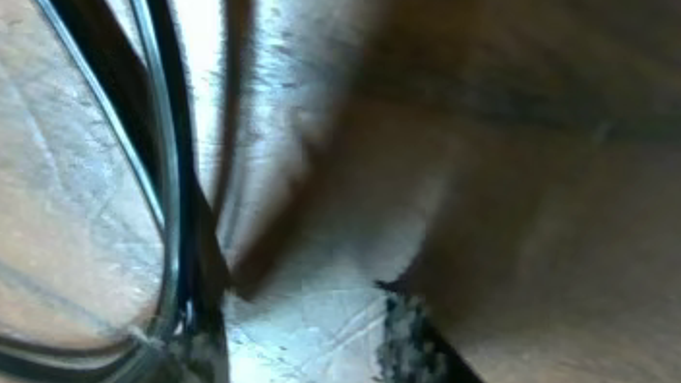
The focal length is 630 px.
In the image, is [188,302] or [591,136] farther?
[188,302]

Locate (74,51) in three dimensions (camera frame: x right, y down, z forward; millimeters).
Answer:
(-35, -18, 79)

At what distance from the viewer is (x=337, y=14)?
7.3 cm

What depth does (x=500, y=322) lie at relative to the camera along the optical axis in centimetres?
9.4

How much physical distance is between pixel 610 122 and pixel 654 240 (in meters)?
0.02

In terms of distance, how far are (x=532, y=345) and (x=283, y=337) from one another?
3.8 cm

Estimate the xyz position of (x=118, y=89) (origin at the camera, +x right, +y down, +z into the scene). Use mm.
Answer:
(-30, -14, 82)

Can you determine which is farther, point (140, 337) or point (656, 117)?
point (140, 337)

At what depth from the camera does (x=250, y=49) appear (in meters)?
0.08

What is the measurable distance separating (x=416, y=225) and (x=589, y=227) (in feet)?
0.07

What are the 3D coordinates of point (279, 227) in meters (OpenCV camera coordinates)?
(-0.009, 0.005, 0.091)

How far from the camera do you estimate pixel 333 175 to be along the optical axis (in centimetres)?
8.5

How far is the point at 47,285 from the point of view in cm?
10.6

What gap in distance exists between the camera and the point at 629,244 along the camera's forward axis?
0.08 meters

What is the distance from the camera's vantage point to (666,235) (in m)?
0.08

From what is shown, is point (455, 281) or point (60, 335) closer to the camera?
point (455, 281)

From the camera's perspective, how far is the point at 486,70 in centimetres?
7.4

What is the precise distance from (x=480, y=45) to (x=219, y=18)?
31 mm

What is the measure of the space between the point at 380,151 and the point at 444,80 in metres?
0.01

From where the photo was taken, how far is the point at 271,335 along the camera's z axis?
0.10 m

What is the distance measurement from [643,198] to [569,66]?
20 mm
